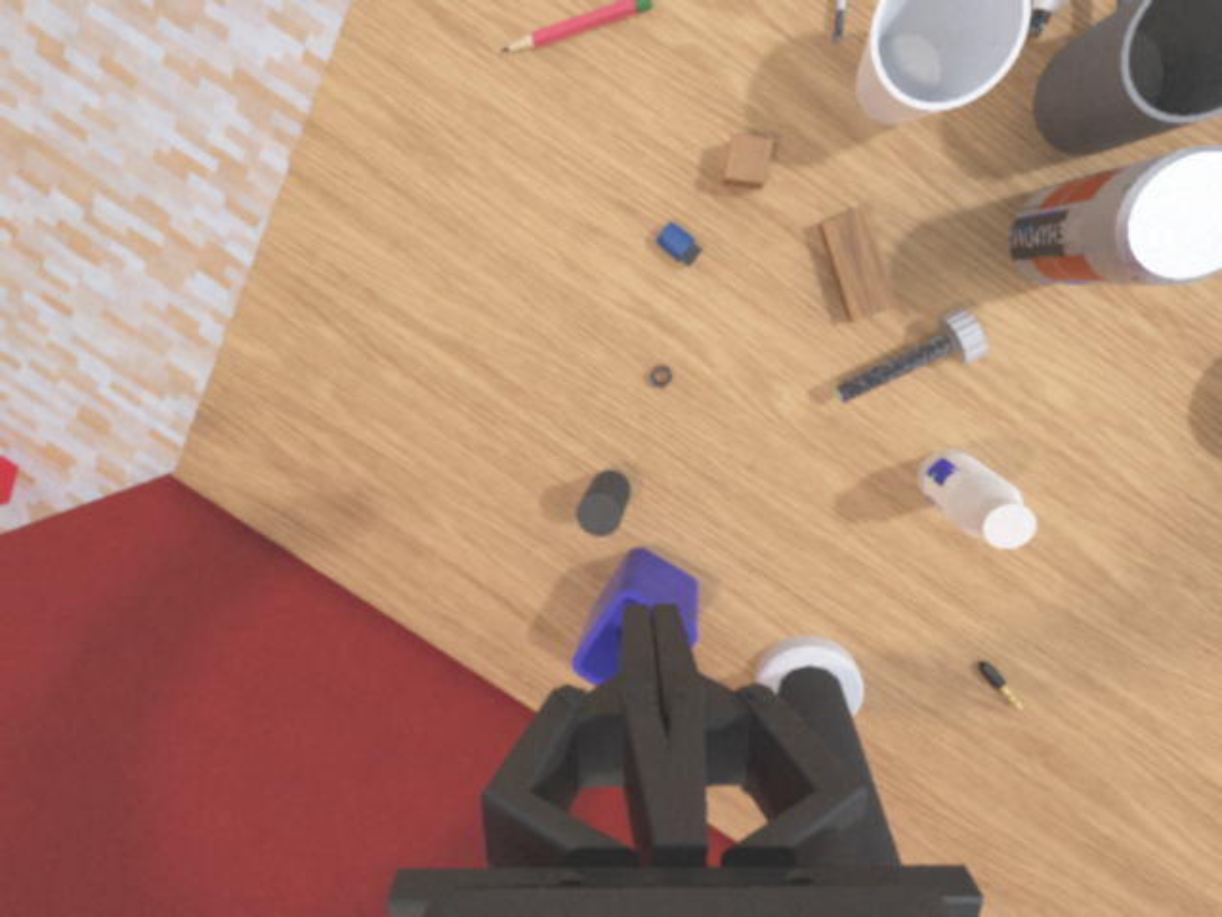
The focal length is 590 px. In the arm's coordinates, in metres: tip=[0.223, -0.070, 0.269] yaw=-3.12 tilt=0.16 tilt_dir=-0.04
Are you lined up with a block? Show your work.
Block: pixel (858, 264)
Where the gripper would land: (687, 402)
Gap right in the image ≈ 0.118 m
Gap up in the image ≈ 0.105 m
Image right, in the arm's axes = (cos(yaw), sin(yaw)) = (cos(-3.12), sin(-3.12)) = (-1.000, -0.022)
Image up, in the arm's axes = (-sin(yaw), cos(yaw)) = (0.022, -1.000)
Move = gap right × image right + gap up × image up = 0.118 × (-1.000, -0.022) + 0.105 × (0.022, -1.000) = (-0.116, -0.108) m
Goal = tip + move = (0.223, -0.070) + (-0.116, -0.108) = (0.107, -0.178) m
Length of the move = √((-0.116)² + (-0.108)²) = 0.158 m
Lined up (within 0.02 m)? 0.158 ≥ 0.02, so no
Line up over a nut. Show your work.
Nut: pixel (667, 381)
Where the gripper would land: (687, 402)
Gap right in the image ≈ -0.017 m
Gap up in the image ≈ 0.019 m
Image right, in the arm's axes = (cos(yaw), sin(yaw)) = (cos(-3.12), sin(-3.12)) = (-1.000, -0.022)
Image up, in the arm's axes = (-sin(yaw), cos(yaw)) = (0.022, -1.000)
Move = gap right × image right + gap up × image up = -0.017 × (-1.000, -0.022) + 0.019 × (0.022, -1.000) = (0.017, -0.019) m
Goal = tip + move = (0.223, -0.070) + (0.017, -0.019) = (0.240, -0.089) m
Length of the move = √(0.017² + (-0.019)²) = 0.025 m
Lined up before the move (within 0.02 m)? 0.025 ≥ 0.02, so no
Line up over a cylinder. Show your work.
Cylinder: pixel (604, 503)
Where the gripper would land: (687, 402)
Gap right in the image ≈ -0.060 m
Gap up in the image ≈ -0.068 m
Image right, in the arm's axes = (cos(yaw), sin(yaw)) = (cos(-3.12), sin(-3.12)) = (-1.000, -0.022)
Image up, in the arm's axes = (-sin(yaw), cos(yaw)) = (0.022, -1.000)
Move = gap right × image right + gap up × image up = -0.060 × (-1.000, -0.022) + (-0.068) × (0.022, -1.000) = (0.059, 0.069) m
Goal = tip + move = (0.223, -0.070) + (0.059, 0.069) = (0.282, -0.001) m
Length of the move = √(0.059² + 0.069²) = 0.091 m
Lined up before the move (within 0.02 m)? 0.091 ≥ 0.02, so no
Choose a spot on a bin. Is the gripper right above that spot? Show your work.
Bin: pixel (646, 587)
Where the gripper would land: (687, 402)
Gap right in the image ≈ -0.028 m
Gap up in the image ≈ -0.136 m
Image right, in the arm's axes = (cos(yaw), sin(yaw)) = (cos(-3.12), sin(-3.12)) = (-1.000, -0.022)
Image up, in the arm's axes = (-sin(yaw), cos(yaw)) = (0.022, -1.000)
Move = gap right × image right + gap up × image up = -0.028 × (-1.000, -0.022) + (-0.136) × (0.022, -1.000) = (0.025, 0.137) m
Goal = tip + move = (0.223, -0.070) + (0.025, 0.137) = (0.248, 0.067) m
Length of the move = √(0.025² + 0.137²) = 0.139 m
Lined up (within 0.02 m)? 0.139 ≥ 0.02, so no
